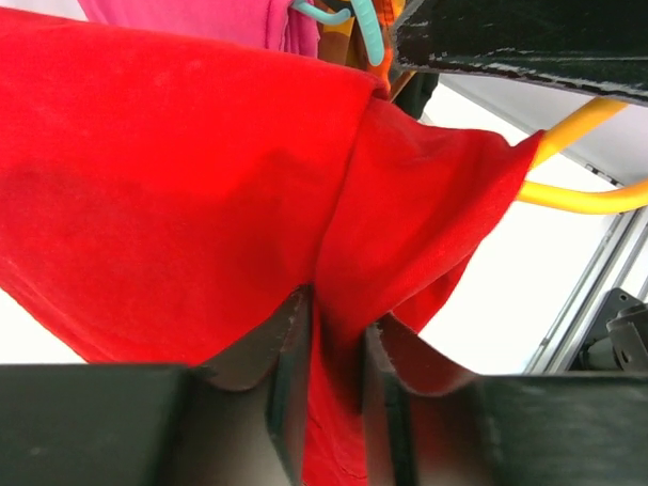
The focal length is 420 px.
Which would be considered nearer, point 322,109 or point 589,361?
point 322,109

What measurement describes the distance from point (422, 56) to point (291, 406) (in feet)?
0.301

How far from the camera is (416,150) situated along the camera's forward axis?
11.4cm

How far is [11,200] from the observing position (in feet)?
0.560

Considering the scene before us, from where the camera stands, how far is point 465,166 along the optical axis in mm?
107

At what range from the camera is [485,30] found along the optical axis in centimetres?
9.6

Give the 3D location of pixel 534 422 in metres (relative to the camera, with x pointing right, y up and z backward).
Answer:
(0.016, -0.013, -0.031)

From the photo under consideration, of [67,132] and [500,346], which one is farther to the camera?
[500,346]

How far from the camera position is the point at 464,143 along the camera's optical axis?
0.357 feet

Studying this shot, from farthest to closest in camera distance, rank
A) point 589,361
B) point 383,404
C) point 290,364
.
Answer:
point 589,361 > point 290,364 > point 383,404

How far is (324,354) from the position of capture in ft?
0.406

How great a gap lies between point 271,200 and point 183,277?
4.9cm

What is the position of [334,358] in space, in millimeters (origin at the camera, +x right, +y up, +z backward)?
(3, -33, -121)

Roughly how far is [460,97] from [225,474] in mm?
681

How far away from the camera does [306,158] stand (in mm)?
125

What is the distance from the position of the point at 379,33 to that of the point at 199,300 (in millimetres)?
205

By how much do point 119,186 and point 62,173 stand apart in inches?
1.11

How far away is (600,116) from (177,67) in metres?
0.129

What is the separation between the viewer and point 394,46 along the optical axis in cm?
10.9

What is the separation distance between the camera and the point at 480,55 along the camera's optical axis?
101 mm

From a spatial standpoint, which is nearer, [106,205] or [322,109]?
[322,109]

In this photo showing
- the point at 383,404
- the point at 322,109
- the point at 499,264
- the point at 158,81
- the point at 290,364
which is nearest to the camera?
the point at 383,404

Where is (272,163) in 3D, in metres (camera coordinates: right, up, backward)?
(-0.016, 0.025, -0.132)
